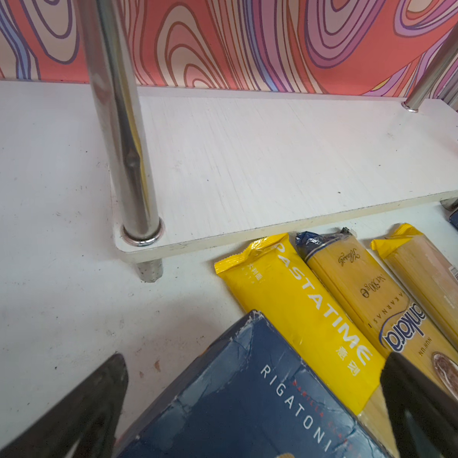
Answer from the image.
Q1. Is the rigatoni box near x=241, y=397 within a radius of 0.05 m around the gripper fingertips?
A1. No.

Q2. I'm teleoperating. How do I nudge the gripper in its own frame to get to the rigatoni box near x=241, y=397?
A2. 0.006 m to the left / 0.061 m down / 0.029 m forward.

